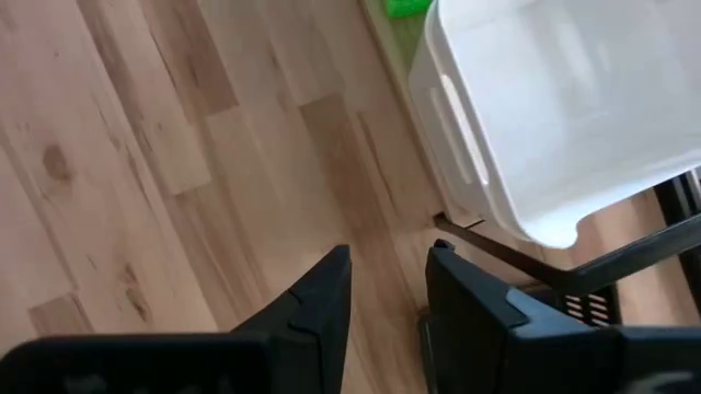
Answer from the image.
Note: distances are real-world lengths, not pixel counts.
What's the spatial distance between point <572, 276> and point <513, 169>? roughly 15.1 cm
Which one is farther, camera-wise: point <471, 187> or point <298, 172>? point <298, 172>
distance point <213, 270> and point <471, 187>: roughly 21.9 cm
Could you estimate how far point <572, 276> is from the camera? roughly 13.3 cm
